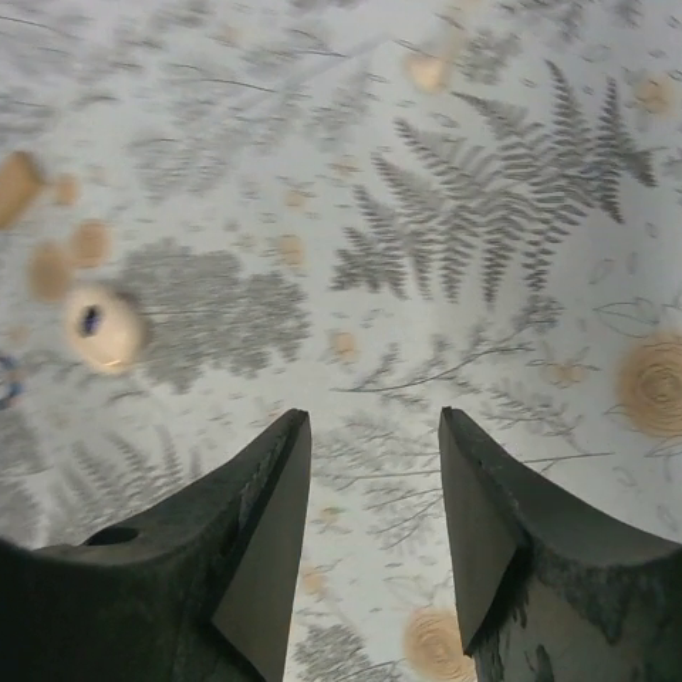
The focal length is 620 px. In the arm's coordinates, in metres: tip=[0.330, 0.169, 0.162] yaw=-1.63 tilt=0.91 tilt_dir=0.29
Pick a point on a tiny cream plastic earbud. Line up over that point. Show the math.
Tiny cream plastic earbud: pixel (105, 326)
Spot straight below the gripper: (508, 374)
Error right in the image ~ -0.223 m
Error up in the image ~ 0.024 m
Image right, in the arm's axes = (cos(yaw), sin(yaw)) = (cos(-1.63), sin(-1.63)) = (-0.059, -0.998)
Image up, in the arm's axes = (-sin(yaw), cos(yaw)) = (0.998, -0.059)
Move = error right * image right + error up * image up = -0.223 * (-0.059, -0.998) + 0.024 * (0.998, -0.059) = (0.037, 0.221) m
Goal = tip + move = (0.330, 0.169) + (0.037, 0.221) = (0.367, 0.390) m
Length of the move = sqrt(0.037**2 + 0.221**2) = 0.224 m
Lined up before moving (within 0.02 m)? 0.224 >= 0.02, so no
